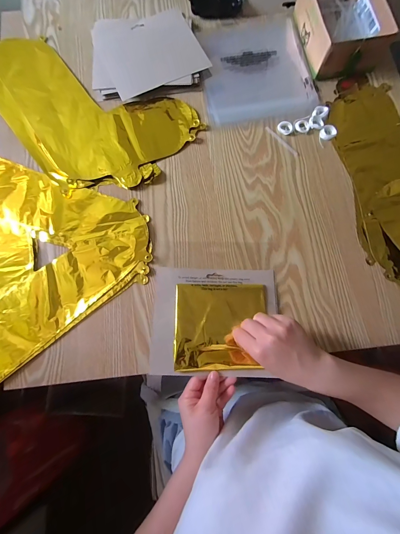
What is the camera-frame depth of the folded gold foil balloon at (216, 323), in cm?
38.9
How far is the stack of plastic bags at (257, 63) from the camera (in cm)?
52.4
